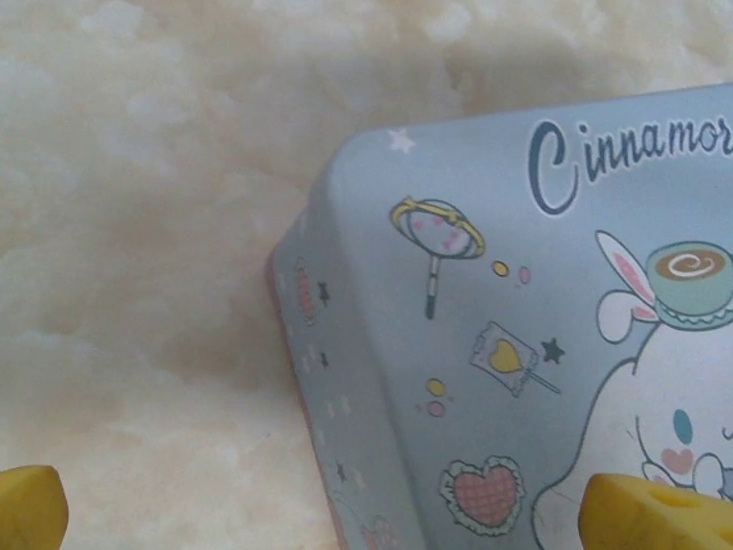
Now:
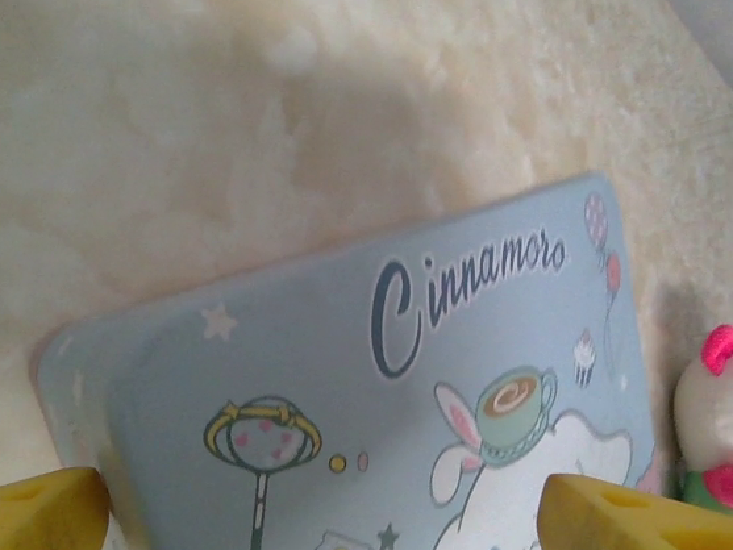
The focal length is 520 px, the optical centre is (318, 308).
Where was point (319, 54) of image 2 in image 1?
[474, 22]
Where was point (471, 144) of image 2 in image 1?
[644, 78]
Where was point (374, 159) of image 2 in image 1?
[537, 102]
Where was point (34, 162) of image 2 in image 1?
[265, 127]
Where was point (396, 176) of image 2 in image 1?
hidden
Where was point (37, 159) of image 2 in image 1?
[267, 125]
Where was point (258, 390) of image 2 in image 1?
[436, 190]
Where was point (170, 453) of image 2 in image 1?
[376, 223]
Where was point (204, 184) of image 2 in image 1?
hidden
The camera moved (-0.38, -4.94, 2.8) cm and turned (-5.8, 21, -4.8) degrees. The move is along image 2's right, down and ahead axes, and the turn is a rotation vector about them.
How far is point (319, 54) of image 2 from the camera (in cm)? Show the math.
Match in image 1: (474, 22)
Lens distortion: small
Corrected for the turn = (474, 22) rotated by (5.8, -21, 4.8) degrees = (308, -28)
Disparity in y = -28 - 54 = -82 px
Pixels from centre = -28 - 308 = -336 px
Depth = (focal length × move down - pixels from centre × move ahead) / disparity = (520 × (-4.94) - (-336) × 2.8) / (-82) = (-2568.8 - (-940.8)) / (-82) = -1628 / (-82) = 19.9 cm
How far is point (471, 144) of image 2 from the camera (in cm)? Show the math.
Match in image 1: (644, 78)
Lens distortion: small
Corrected for the turn = (644, 78) rotated by (5.8, -21, 4.8) degrees = (446, 70)
Disparity in y = 70 - 144 = -74 px
Pixels from centre = 70 - 308 = -238 px
Depth = (focal length × move down - pixels from centre × move ahead) / disparity = (520 × (-4.94) - (-238) × 2.8) / (-74) = (-2568.8 - (-666.4)) / (-74) = -1902.4 / (-74) = 25.7 cm
